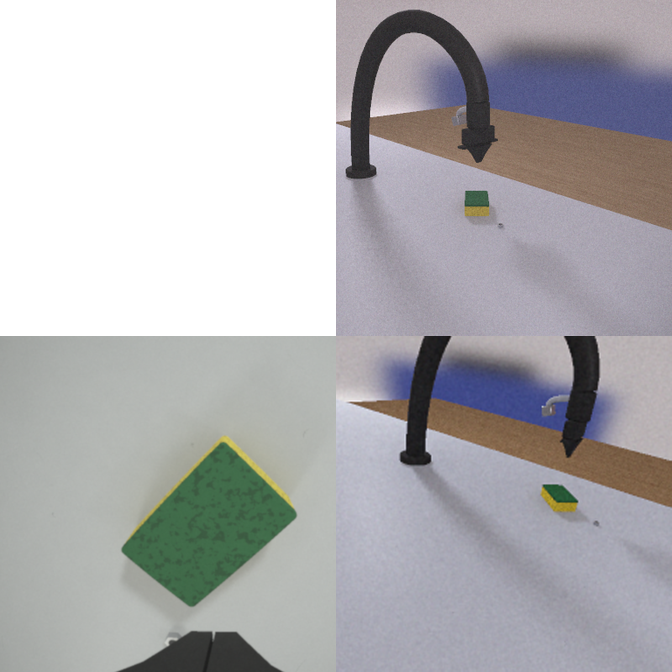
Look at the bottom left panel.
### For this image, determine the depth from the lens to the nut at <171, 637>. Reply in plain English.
Roughly 251 millimetres from the viewpoint.

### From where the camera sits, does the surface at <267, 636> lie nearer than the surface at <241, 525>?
No.

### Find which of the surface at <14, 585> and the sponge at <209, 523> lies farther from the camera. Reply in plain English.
the surface at <14, 585>

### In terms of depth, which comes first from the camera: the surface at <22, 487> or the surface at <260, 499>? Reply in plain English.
The nearer one is the surface at <260, 499>.

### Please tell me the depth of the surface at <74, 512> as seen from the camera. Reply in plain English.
It's 236 millimetres away.

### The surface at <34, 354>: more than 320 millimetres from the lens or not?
No.

